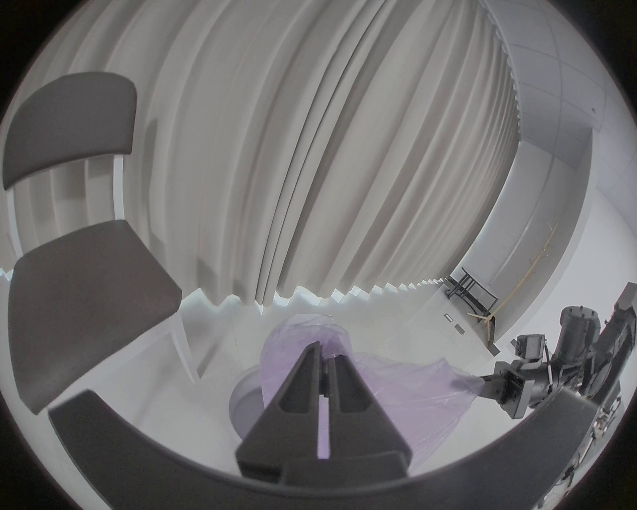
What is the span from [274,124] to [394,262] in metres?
1.177

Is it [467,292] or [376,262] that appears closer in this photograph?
[376,262]

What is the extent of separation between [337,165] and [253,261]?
0.483 meters

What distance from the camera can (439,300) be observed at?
170.6 cm

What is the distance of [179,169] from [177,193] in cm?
7.5

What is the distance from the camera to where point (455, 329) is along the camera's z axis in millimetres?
1322

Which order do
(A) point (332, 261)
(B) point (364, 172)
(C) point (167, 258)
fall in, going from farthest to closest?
(A) point (332, 261), (B) point (364, 172), (C) point (167, 258)

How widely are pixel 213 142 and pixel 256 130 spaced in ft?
0.464

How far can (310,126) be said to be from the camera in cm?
43.7

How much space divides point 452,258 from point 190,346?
8.948ft

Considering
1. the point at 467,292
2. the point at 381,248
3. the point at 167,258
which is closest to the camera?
the point at 167,258

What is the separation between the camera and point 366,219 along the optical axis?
0.779 meters

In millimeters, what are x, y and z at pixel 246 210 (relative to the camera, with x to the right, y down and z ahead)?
(-259, -164, 584)

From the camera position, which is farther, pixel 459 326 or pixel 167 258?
pixel 459 326

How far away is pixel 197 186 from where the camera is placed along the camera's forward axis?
1.533ft

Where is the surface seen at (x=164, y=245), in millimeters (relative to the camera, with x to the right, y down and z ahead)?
(-503, -33, 448)

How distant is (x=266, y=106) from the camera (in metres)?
0.400

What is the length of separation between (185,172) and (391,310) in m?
1.431

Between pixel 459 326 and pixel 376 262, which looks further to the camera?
pixel 459 326

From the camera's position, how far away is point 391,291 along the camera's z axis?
58.13 inches

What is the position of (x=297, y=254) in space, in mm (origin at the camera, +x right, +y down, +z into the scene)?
(-90, -5, 773)

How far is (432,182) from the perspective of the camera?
84.6cm

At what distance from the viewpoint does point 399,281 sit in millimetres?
1492
